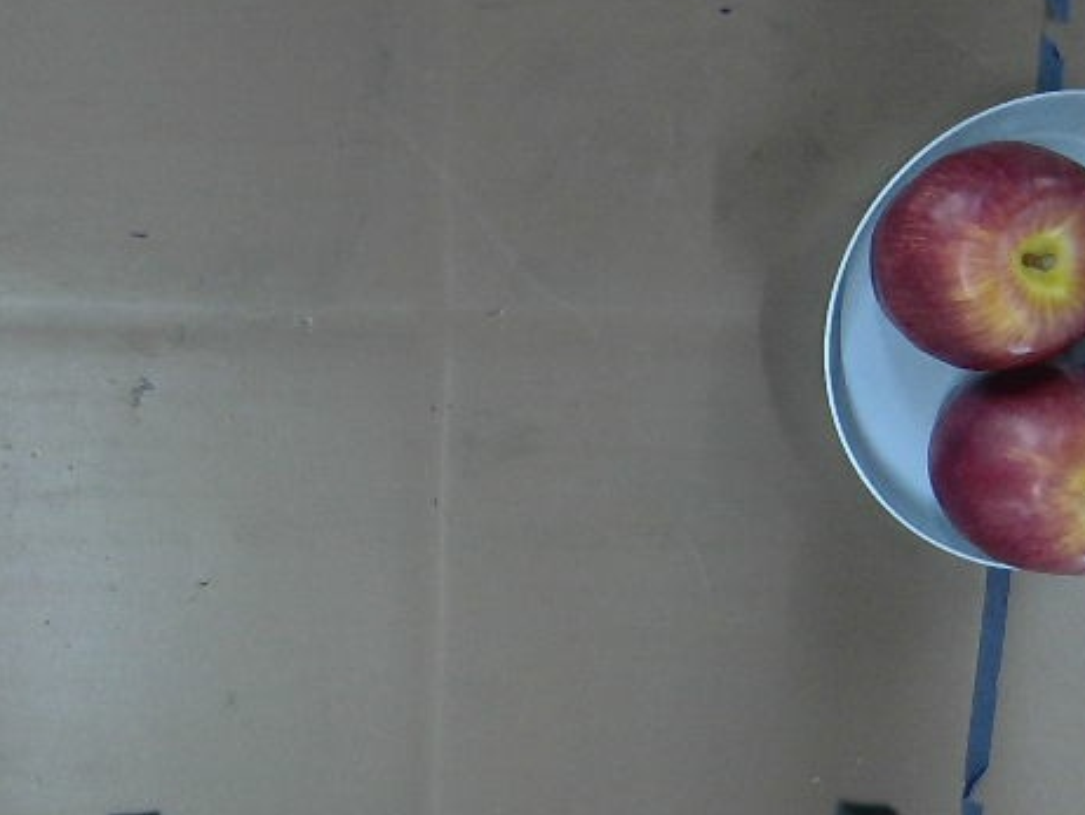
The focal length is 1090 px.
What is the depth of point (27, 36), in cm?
40.6
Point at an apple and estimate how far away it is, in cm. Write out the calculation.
Location: (999, 252)
Edge pixels: (920, 174), (1081, 335)
Apparent span = √((1081 - 920)² + (335 - 174)²) = 228 px
Physical span ≈ 7.6 cm
Distance from the camera = focal length · physical span / apparent span = 1090 · 7.6 / 228 = 36.3 cm
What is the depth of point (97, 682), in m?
0.451
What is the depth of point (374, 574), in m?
0.445
